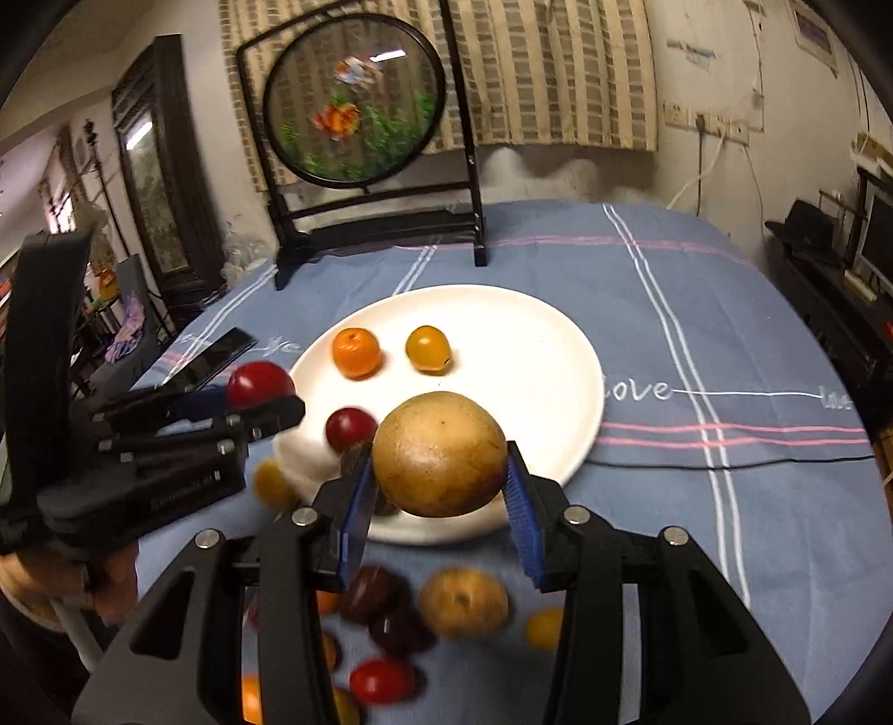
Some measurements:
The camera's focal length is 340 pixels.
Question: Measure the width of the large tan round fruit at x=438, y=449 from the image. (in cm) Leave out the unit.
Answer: 4

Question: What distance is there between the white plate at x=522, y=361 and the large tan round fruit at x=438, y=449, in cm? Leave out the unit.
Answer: 20

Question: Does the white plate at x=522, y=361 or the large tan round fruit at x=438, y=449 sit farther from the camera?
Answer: white plate

